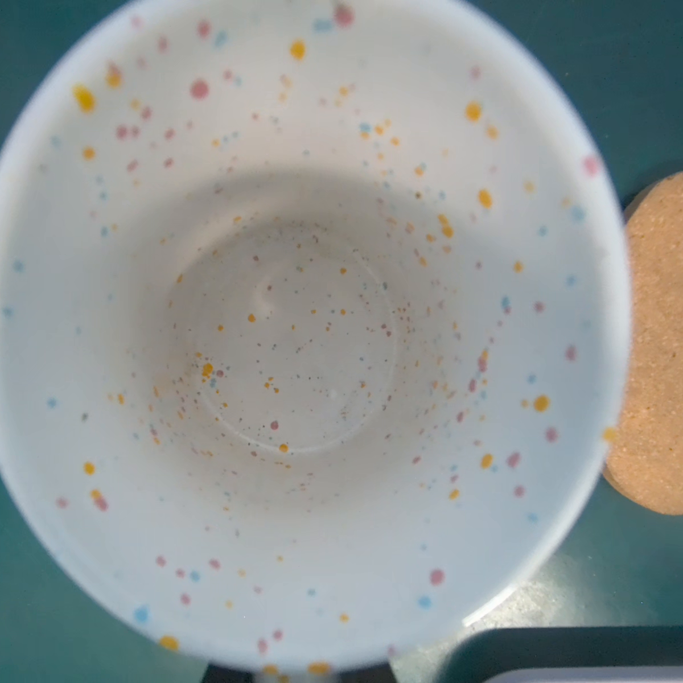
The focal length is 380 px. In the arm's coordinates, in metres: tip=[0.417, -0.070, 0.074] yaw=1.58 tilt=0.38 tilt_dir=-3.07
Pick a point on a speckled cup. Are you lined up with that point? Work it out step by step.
Speckled cup: at (299, 304)
Going straight down, the gripper lands at: (294, 496)
Offset right in the image ≈ 0.003 m
Offset up in the image ≈ 0.071 m
Image right, in the arm's axes = (cos(yaw), sin(yaw)) = (cos(1.58), sin(1.58)) = (-0.009, 1.000)
Image up, in the arm's axes = (-sin(yaw), cos(yaw)) = (-1.000, -0.009)
Move = offset right * image right + offset up * image up = 0.003 * (-0.009, 1.000) + 0.071 * (-1.000, -0.009) = (-0.071, 0.002) m
Goal = tip + move = (0.417, -0.070) + (-0.071, 0.002) = (0.346, -0.068) m
Length of the move = sqrt((-0.071)^2 + 0.002^2) = 0.071 m
Lined up (within 0.02 m)? 0.071 >= 0.02, so no
